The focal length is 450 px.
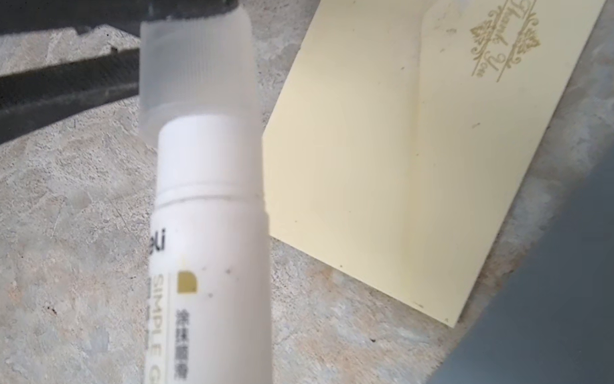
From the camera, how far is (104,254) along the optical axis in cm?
24.7

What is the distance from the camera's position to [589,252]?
7.52 inches

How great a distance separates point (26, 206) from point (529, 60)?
11.33 inches

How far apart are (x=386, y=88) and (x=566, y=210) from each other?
0.269 feet

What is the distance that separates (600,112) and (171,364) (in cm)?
19.2

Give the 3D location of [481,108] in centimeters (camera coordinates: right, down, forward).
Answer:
(6.7, -3.1, 21.1)

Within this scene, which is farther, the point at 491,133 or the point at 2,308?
the point at 2,308

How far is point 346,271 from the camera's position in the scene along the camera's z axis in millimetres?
209

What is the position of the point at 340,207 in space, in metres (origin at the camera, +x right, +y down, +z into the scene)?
(0.012, 0.008, 0.216)

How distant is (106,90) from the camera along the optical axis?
0.330 ft

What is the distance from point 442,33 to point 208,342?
0.19 metres

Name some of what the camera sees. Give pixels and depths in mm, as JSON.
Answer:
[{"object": "white glue stick", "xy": [212, 303], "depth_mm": 73}]

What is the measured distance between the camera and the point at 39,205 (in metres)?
0.27

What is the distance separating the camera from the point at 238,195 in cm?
8.0

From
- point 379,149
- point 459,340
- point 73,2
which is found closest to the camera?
point 73,2

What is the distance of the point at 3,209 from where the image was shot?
0.28 metres

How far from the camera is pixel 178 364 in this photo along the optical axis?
69mm

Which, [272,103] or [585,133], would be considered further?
[272,103]
